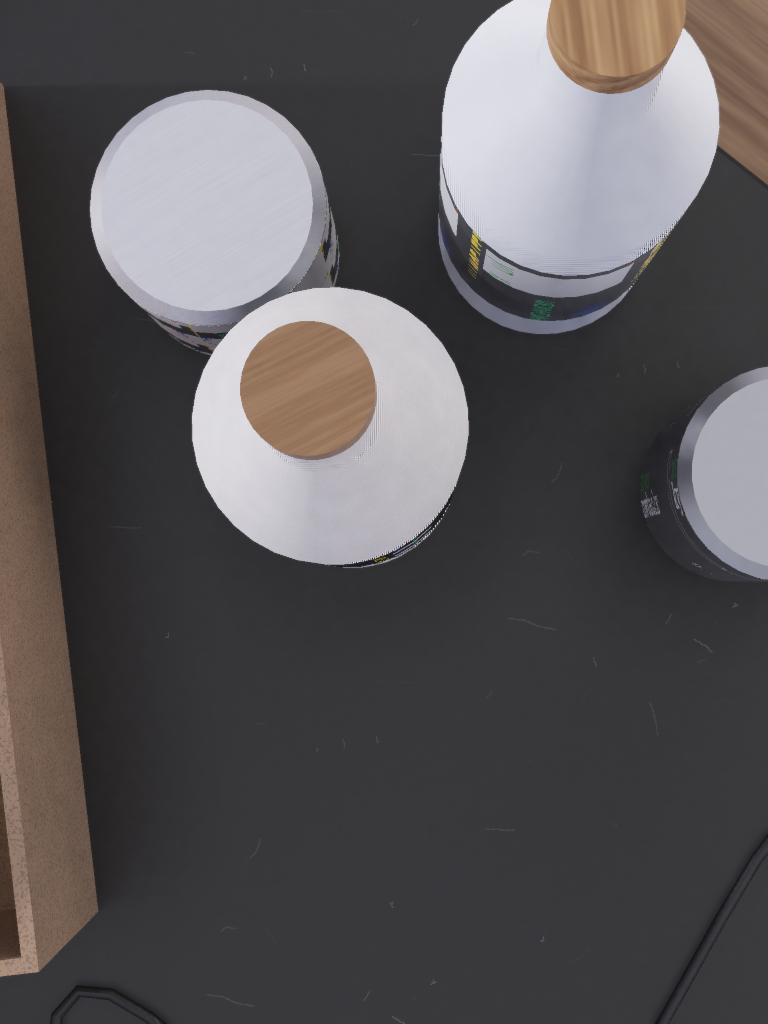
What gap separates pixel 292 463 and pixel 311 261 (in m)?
0.16

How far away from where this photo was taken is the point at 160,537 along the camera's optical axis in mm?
781

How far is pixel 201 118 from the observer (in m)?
0.68

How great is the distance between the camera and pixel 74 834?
748 millimetres

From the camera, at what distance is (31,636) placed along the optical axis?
28.02 inches

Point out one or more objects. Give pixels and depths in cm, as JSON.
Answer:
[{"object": "bottle", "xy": [570, 155], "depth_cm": 55.2}]

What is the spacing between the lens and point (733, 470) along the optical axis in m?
0.66

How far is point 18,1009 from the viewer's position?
0.78 m

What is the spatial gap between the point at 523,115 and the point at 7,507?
235 mm

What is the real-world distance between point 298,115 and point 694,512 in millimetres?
229

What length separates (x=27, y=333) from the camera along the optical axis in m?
0.78

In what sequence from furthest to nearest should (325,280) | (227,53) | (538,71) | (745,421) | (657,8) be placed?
(227,53), (325,280), (745,421), (538,71), (657,8)

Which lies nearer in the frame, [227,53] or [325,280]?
[325,280]

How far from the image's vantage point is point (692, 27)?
4.921ft

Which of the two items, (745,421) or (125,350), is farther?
(125,350)

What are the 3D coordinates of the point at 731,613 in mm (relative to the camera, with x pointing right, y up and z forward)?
(124, -36, 776)

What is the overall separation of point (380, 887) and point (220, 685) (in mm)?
92

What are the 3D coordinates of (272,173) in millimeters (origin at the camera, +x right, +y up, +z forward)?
(-35, 105, 674)
